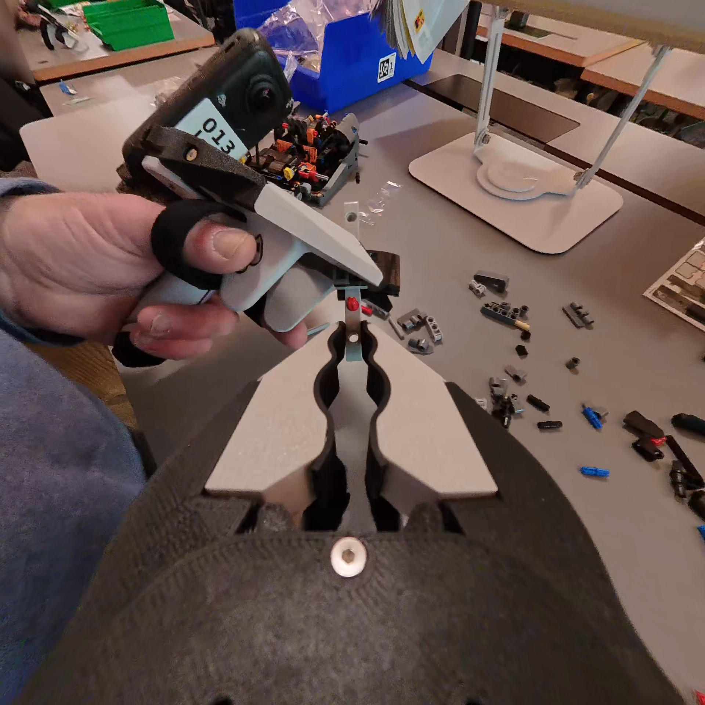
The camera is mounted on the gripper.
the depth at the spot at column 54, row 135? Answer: 44.6 cm
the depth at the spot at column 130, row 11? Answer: 120.8 cm
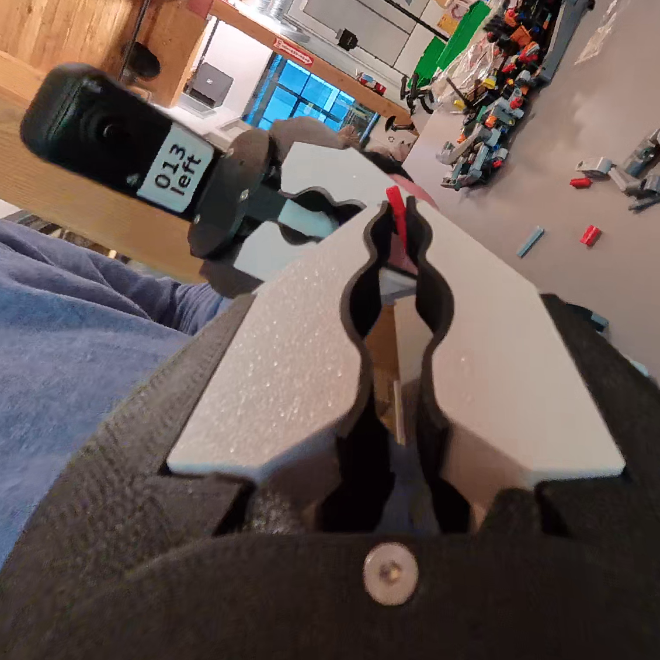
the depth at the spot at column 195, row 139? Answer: 24.1 cm
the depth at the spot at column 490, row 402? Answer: 7.3 cm
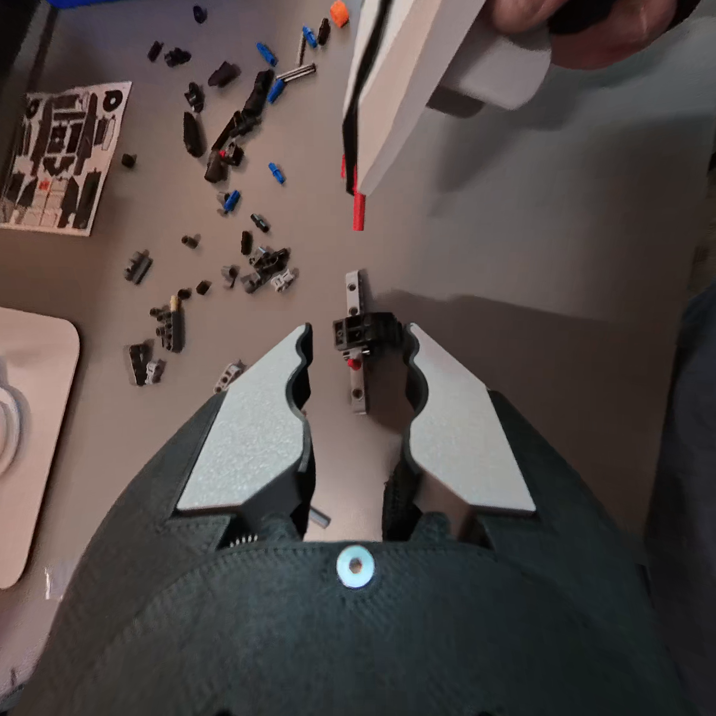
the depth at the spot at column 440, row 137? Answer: 18.4 cm
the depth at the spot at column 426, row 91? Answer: 9.2 cm
